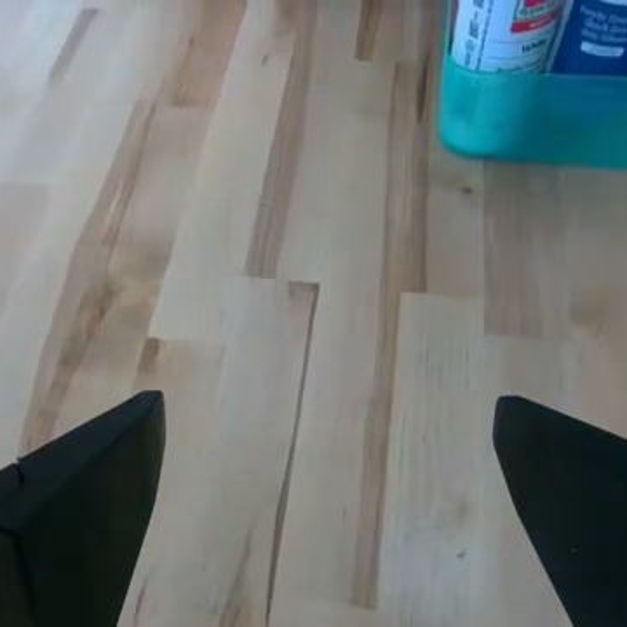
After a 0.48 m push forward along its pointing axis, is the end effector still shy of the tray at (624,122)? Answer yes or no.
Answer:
No
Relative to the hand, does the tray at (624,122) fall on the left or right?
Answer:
Right
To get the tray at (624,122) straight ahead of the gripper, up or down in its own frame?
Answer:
Up
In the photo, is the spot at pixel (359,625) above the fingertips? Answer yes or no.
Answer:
No
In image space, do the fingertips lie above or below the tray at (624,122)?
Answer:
Below
